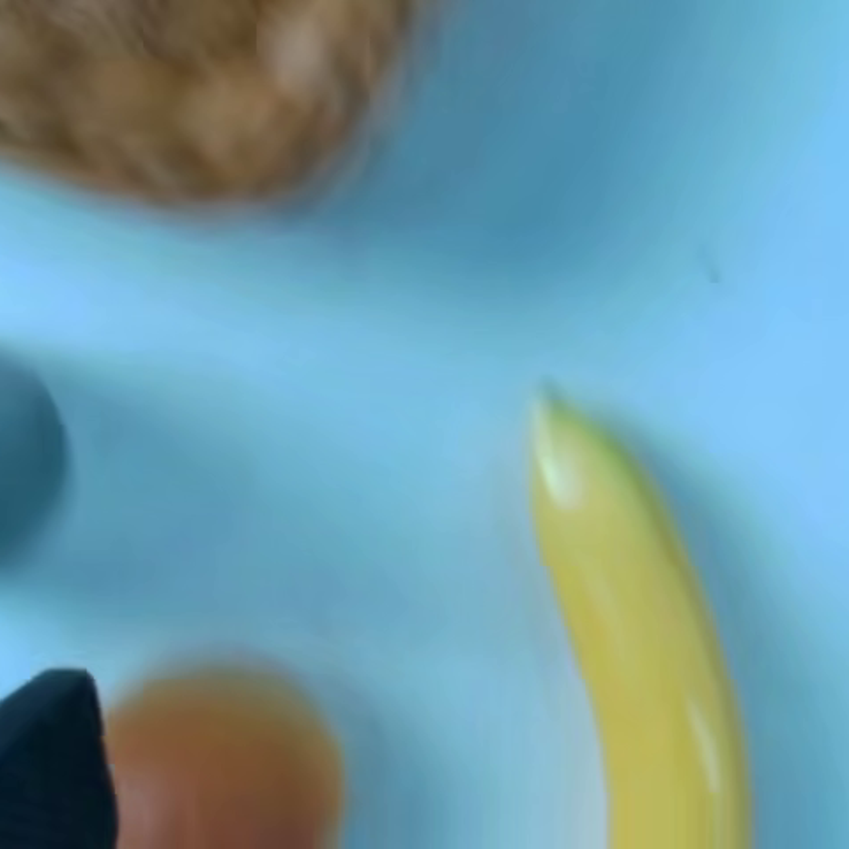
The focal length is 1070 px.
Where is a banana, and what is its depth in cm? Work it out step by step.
Pixel: (630, 593)
Endpoints: (572, 640), (706, 609)
Span in the image = sqrt((706 - 572)^2 + (640 - 609)^2) = 138 px
Physical span ≈ 3.8 cm
Distance = focal length * physical span / span in the image = 1070 * 3.8 / 138 = 29.5 cm
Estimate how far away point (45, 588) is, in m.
0.289
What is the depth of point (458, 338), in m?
0.293
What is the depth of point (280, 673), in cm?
29.9
